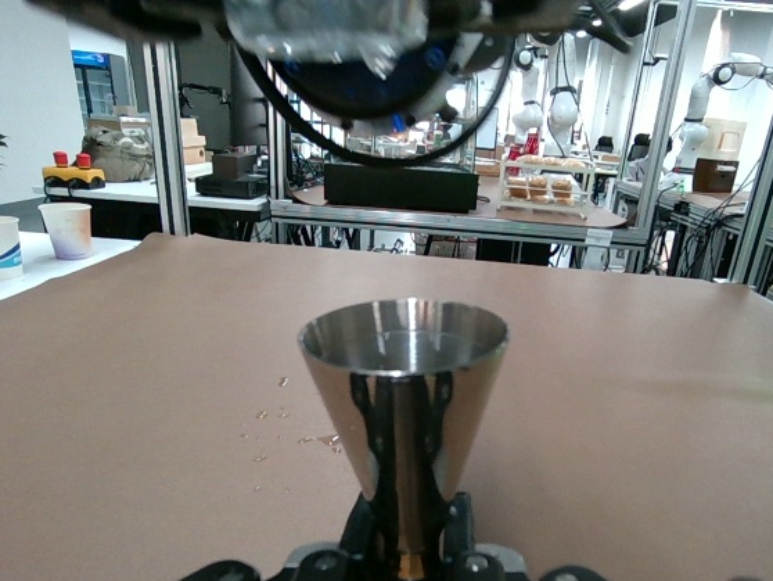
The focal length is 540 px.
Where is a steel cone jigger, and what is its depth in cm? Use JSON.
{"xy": [450, 345], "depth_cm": 13.4}
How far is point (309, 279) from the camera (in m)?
0.889
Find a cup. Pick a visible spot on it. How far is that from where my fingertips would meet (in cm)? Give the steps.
Where the fingertips would meet: pixel (413, 542), depth ≈ 16.4 cm
Cup: pixel (65, 221), depth ≈ 90.6 cm
Ahead = object depth − fingertip depth = 90.6 − 16.4 = 74.2 cm
Right of the fingertips ≈ -64.0 cm
Down from the fingertips ≈ -26.2 cm
Distance = √(ahead² + right² + down²) = √(74.2² + (-64.0)² + (-26.2)²) = 101.4 cm
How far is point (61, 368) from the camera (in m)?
0.533
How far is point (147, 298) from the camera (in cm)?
74.5
